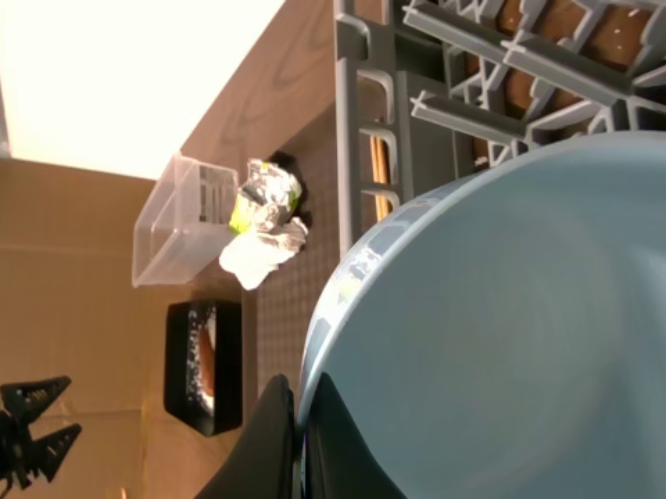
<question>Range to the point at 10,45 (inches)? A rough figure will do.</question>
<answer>25</answer>
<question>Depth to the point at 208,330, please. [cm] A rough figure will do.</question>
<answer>64</answer>
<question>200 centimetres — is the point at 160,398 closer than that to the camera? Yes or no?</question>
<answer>Yes.</answer>
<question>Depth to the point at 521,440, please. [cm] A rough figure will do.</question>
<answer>15</answer>
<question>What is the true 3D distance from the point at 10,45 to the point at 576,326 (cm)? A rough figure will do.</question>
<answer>82</answer>
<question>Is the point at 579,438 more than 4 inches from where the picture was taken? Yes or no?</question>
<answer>Yes.</answer>
